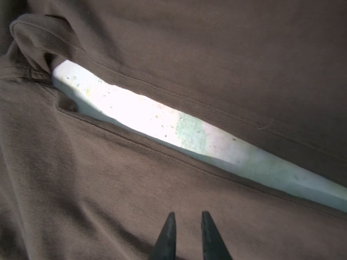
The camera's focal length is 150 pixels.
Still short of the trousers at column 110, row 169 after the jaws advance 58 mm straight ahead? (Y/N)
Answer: Y.
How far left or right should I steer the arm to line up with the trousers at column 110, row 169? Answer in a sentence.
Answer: With respect to the gripper tips, the lateral displacement of the trousers at column 110, row 169 is 0.087 m left.
